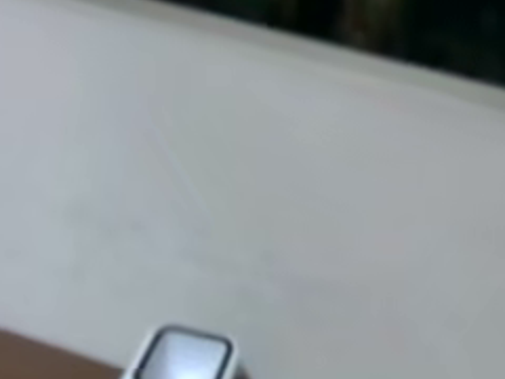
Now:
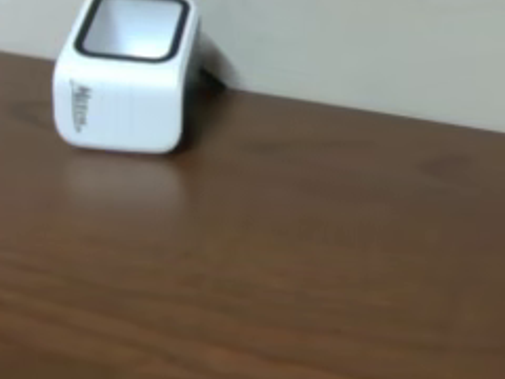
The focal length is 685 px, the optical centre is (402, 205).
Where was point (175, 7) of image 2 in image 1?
[221, 347]
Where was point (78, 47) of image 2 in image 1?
[136, 378]
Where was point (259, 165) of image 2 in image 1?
out of view
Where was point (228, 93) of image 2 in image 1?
out of view
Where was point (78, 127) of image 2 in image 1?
out of view
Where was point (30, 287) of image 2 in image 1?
out of view
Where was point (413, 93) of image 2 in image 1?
out of view
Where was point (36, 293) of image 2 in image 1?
out of view
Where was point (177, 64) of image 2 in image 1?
out of view
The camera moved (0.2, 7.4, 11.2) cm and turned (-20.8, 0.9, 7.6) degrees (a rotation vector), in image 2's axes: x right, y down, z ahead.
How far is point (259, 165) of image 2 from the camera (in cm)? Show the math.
Match in image 1: out of view, so can't triangulate
Depth ≈ 50.2 cm
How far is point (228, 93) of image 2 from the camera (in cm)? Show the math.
Match in image 1: out of view, so can't triangulate
Depth ≈ 60.5 cm
